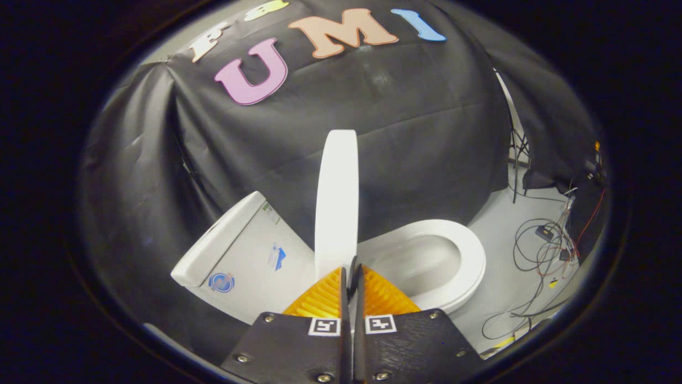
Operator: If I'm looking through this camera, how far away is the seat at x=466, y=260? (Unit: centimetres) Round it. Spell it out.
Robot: Thirty-one centimetres.
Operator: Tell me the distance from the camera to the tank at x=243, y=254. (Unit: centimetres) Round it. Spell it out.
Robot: Thirty centimetres.
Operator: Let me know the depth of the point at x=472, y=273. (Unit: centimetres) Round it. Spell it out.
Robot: Twenty-seven centimetres.
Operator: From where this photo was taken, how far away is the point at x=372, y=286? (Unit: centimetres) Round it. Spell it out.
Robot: Ten centimetres.
